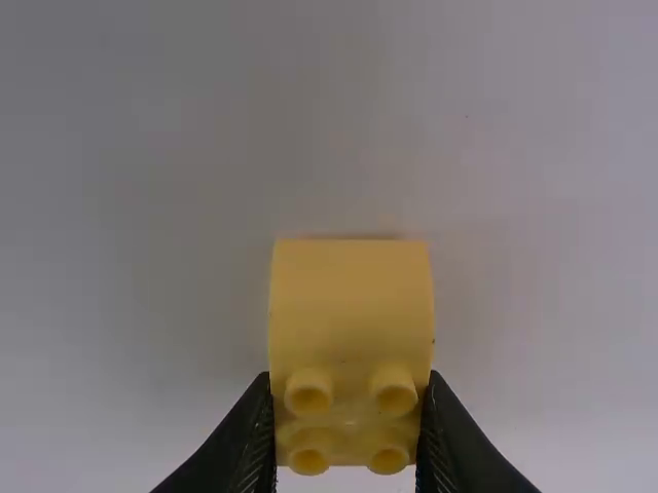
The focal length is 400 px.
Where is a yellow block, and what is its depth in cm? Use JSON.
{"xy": [353, 300], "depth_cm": 8.0}
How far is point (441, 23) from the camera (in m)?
0.07
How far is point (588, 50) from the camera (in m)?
0.08
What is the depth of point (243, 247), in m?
0.09
